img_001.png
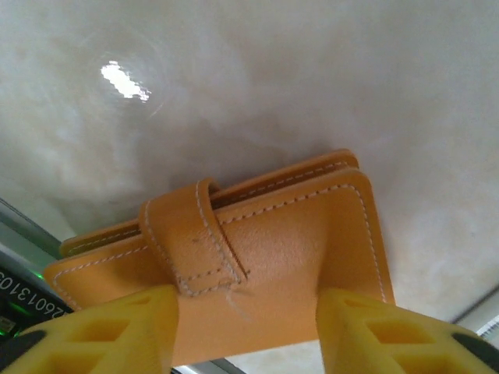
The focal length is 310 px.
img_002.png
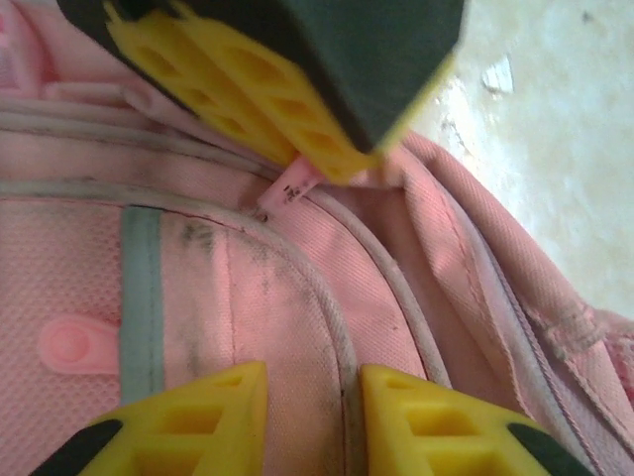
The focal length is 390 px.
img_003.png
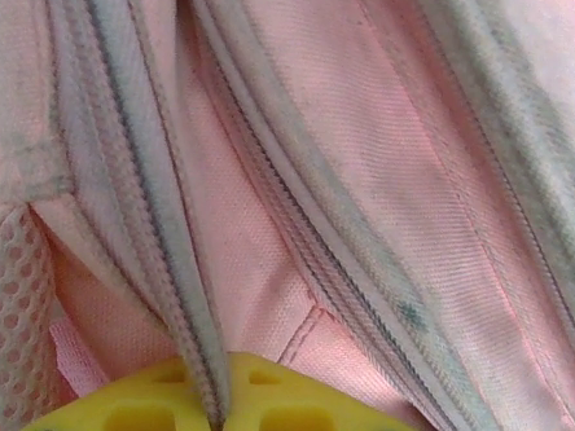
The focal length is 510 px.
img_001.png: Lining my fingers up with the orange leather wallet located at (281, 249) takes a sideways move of 0.4 inches right.
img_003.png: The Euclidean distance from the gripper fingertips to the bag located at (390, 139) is 2.2 inches.
